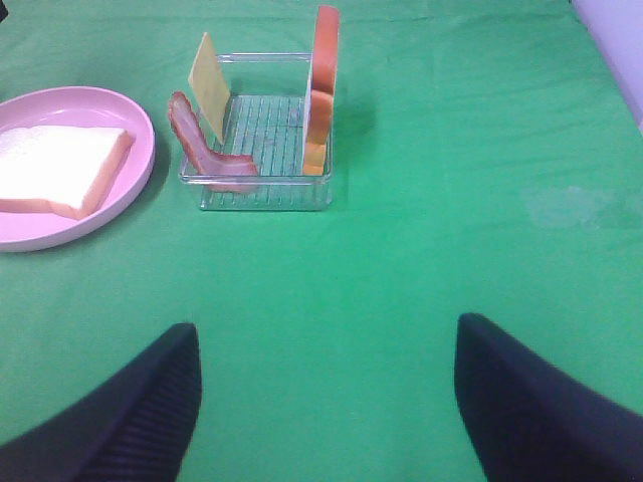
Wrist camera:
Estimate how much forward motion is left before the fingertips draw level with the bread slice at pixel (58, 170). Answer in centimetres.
35.7 cm.
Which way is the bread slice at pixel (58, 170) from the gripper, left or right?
Left.
